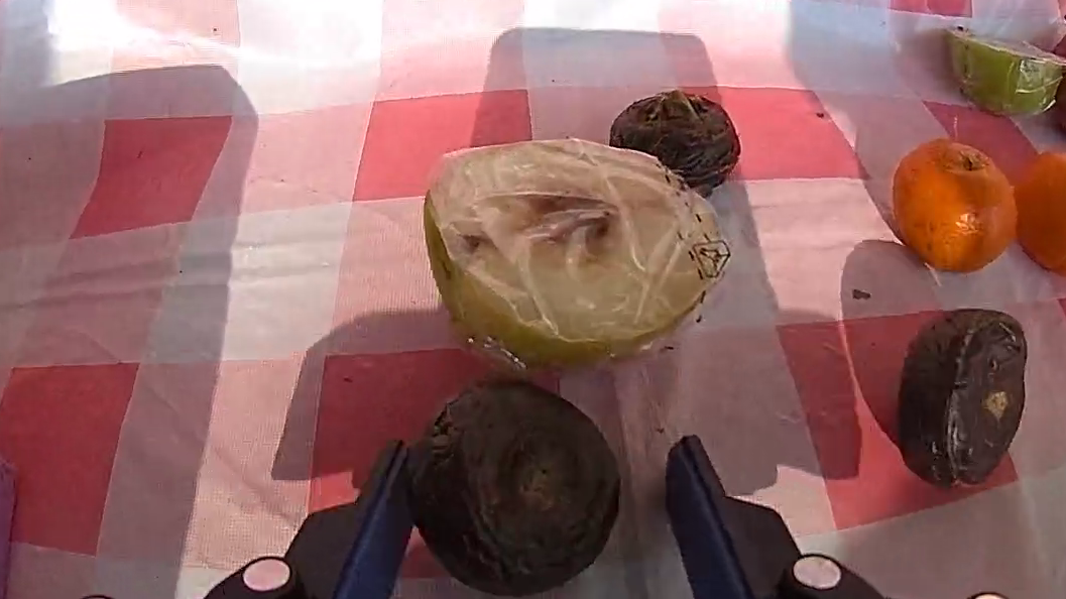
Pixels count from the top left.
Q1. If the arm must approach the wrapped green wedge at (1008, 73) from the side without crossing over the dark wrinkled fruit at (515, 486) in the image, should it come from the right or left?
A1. Right.

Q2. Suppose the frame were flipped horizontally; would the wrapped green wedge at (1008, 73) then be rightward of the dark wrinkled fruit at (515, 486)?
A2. No.

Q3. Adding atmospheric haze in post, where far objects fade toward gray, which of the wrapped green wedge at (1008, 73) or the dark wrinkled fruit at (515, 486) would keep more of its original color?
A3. The dark wrinkled fruit.

